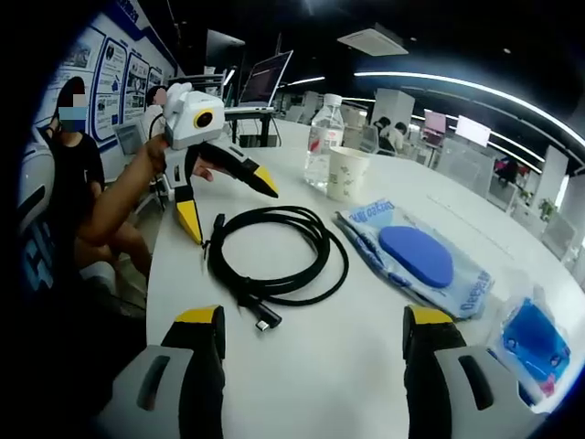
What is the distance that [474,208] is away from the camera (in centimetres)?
47.8

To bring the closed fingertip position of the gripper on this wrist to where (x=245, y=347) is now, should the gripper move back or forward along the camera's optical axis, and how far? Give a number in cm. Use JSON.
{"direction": "back", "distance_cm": 2.0}

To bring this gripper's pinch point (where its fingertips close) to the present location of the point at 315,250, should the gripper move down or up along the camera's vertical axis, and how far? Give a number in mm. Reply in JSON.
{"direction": "up", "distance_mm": 26}

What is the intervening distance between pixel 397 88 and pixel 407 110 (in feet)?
2.026

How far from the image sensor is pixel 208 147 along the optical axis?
226 millimetres

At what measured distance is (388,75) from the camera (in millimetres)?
3390

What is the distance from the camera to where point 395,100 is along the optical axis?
3.493 metres

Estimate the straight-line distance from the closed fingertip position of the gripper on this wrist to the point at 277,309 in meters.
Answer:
0.040

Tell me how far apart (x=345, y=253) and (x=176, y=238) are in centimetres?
19.4

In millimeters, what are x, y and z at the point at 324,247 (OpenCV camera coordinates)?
(14, 24, 190)

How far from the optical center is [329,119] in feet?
0.995

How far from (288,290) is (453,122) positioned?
4.381m

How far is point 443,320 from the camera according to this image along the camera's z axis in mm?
74

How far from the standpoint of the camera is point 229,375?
87 mm

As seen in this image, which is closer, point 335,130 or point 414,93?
point 335,130

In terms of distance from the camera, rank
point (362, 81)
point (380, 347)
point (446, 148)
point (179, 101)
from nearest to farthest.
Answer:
point (380, 347) → point (179, 101) → point (446, 148) → point (362, 81)

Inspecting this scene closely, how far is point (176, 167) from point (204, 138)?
0.054 m

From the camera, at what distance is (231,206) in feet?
0.871

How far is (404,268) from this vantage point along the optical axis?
0.626 ft

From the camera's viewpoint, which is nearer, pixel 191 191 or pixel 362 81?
pixel 191 191

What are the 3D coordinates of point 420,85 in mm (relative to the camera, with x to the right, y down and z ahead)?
(2541, -3146, 3046)

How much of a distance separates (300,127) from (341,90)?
320.1 cm

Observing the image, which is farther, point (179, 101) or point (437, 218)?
point (437, 218)

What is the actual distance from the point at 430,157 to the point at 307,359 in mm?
3732

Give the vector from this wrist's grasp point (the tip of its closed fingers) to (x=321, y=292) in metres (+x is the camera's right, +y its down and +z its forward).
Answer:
(-0.001, 0.004, 0.033)

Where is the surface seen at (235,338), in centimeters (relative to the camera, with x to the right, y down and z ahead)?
(-5.2, 8.1, 11.1)

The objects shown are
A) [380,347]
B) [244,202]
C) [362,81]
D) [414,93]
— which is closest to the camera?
[380,347]
